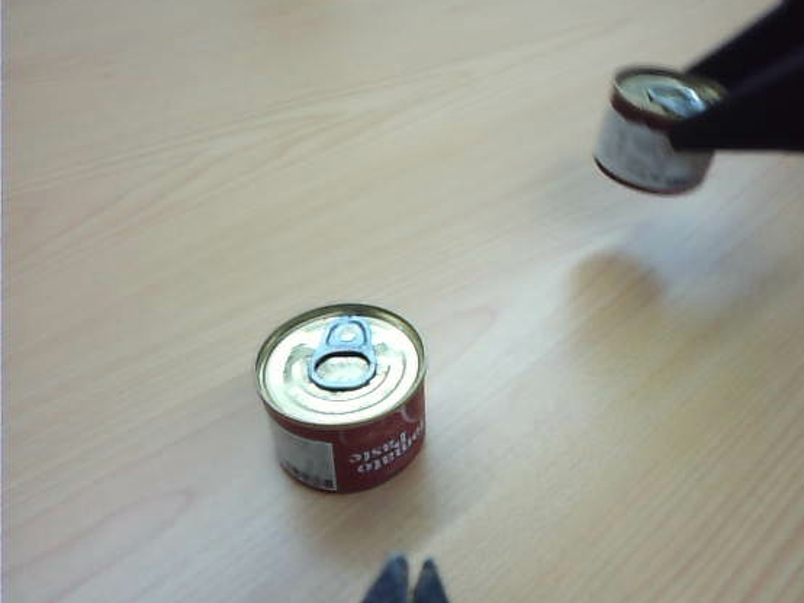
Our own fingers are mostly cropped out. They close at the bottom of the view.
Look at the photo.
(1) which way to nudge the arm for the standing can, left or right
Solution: left
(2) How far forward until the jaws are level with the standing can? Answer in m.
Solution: 0.101
